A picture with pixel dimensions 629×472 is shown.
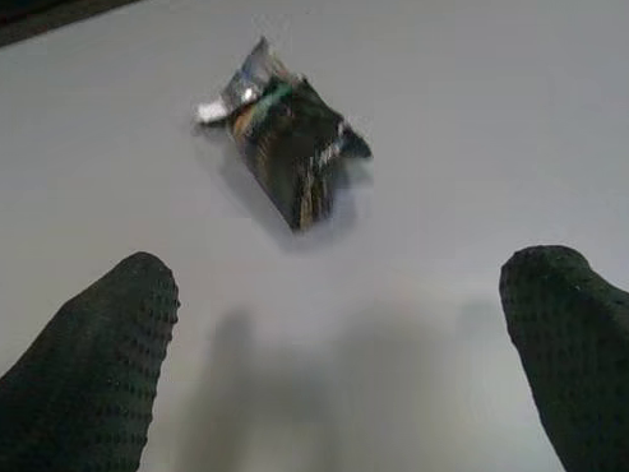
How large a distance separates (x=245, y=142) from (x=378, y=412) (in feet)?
0.419

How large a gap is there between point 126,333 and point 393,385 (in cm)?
8.4

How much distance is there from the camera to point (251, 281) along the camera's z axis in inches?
6.82

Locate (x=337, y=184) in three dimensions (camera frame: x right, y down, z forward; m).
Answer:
(0.009, -0.020, 0.208)

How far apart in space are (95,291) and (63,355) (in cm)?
1.7

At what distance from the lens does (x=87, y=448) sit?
62 mm

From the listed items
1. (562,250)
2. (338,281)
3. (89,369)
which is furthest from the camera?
(338,281)

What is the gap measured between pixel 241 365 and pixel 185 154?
0.122m

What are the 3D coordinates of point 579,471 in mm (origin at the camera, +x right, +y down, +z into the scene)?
(39, 35, 77)

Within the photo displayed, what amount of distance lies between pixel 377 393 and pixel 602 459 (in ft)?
0.232

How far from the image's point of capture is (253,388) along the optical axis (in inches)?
5.65

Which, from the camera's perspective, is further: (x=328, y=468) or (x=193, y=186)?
(x=193, y=186)

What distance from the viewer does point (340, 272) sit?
171 mm

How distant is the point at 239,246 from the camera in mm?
187

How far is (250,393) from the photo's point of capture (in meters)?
0.142

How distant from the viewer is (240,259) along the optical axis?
182 millimetres

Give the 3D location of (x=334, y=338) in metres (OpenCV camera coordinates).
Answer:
(0.006, 0.030, 0.152)

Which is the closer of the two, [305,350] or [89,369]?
[89,369]

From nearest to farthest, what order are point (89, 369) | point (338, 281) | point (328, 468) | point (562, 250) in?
1. point (89, 369)
2. point (562, 250)
3. point (328, 468)
4. point (338, 281)

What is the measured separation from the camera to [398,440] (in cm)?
12.7

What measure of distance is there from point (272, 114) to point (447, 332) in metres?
0.114

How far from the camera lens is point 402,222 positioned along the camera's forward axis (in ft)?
0.607
